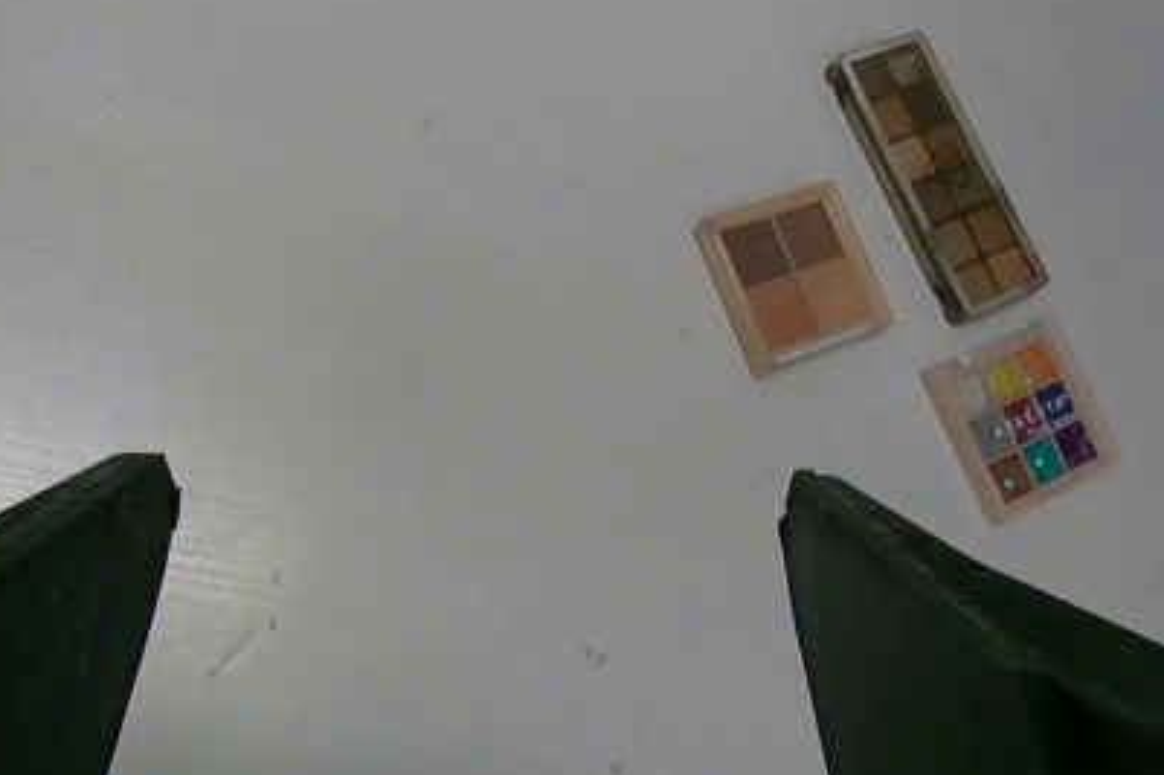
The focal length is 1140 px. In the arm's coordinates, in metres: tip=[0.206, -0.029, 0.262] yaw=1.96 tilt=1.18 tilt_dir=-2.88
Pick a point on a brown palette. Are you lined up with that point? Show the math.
Brown palette: at (785, 256)
Where the gripper would land if lowered straight down: (280, 611)
Offset right in the picture ~ 0.194 m
Offset up in the picture ~ 0.147 m
Picture right, in the arm's axes = (cos(yaw), sin(yaw)) = (cos(1.96), sin(1.96)) = (-0.379, 0.925)
Picture up, in the arm's axes = (-sin(yaw), cos(yaw)) = (-0.925, -0.379)
Move = offset right * picture right + offset up * picture up = 0.194 * (-0.379, 0.925) + 0.147 * (-0.925, -0.379) = (-0.210, 0.124) m
New position = tip + move = (0.206, -0.029) + (-0.210, 0.124) = (-0.004, 0.095) m
Distance to move = sqrt((-0.210)**2 + 0.124**2) = 0.244 m
Lined up (within 0.02 m)? 0.244 >= 0.02, so no
